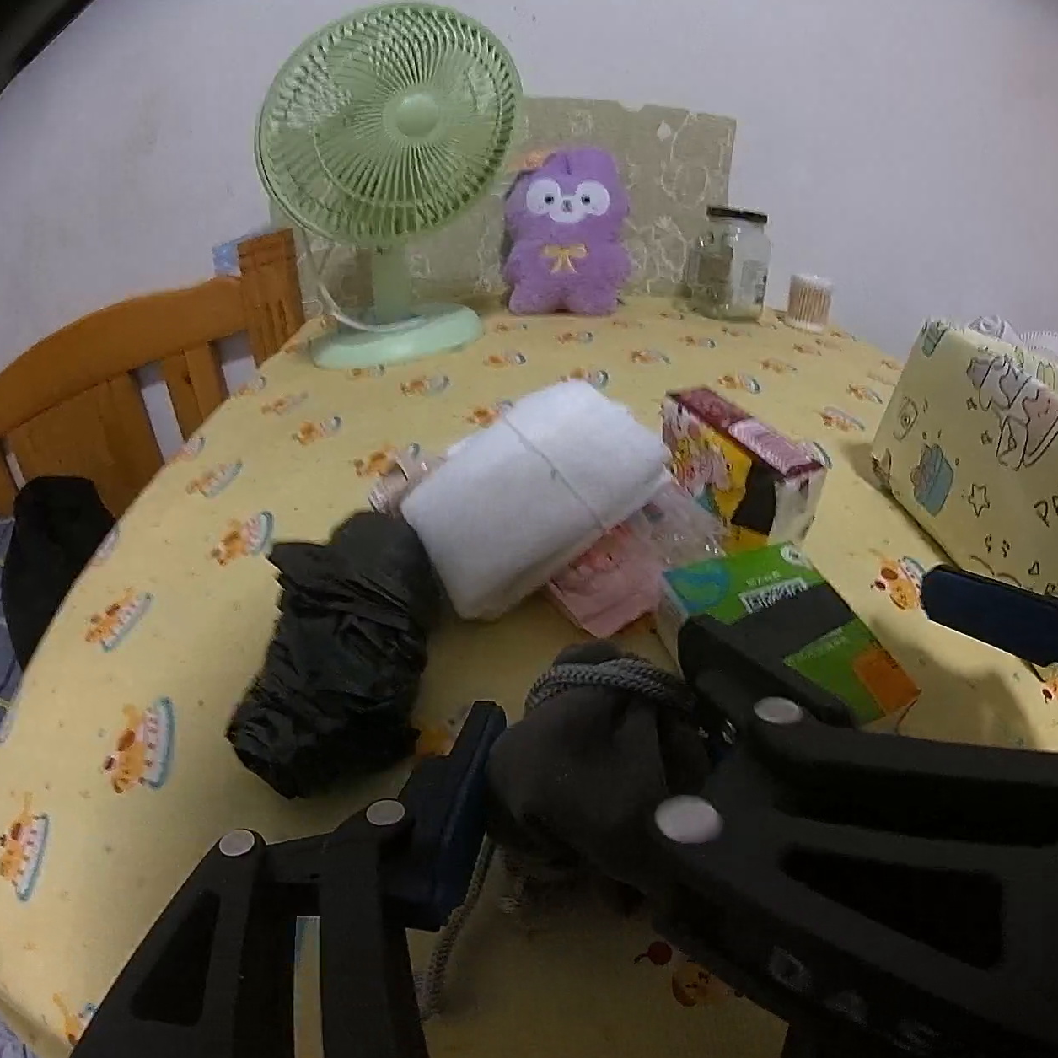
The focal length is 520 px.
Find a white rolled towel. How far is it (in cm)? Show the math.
Position in the image: (539, 490)
Opposite edges: (432, 563), (632, 415)
Size in pixels = √((632 − 432)² + (563 − 415)²) = 249 px
True size ≈ 8.7 cm
Depth = focal length × true size ÷ size in pixels = 520 × 8.7 ÷ 249 = 18.2 cm
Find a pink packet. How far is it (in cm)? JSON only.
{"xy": [606, 582], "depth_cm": 17.7}
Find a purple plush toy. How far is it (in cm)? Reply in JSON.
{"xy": [568, 237], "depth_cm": 46.3}
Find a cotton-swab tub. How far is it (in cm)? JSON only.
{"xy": [810, 302], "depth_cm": 53.5}
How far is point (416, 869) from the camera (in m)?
0.064
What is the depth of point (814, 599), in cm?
14.8
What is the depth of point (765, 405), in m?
0.337
